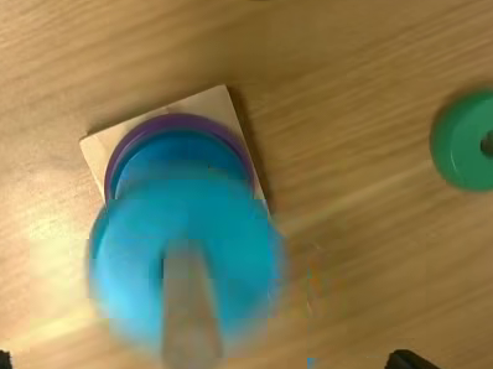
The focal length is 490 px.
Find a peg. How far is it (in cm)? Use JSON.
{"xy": [192, 325], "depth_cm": 10.8}
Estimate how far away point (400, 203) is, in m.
0.295
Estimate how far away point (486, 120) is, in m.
0.264
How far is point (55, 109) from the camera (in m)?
0.271
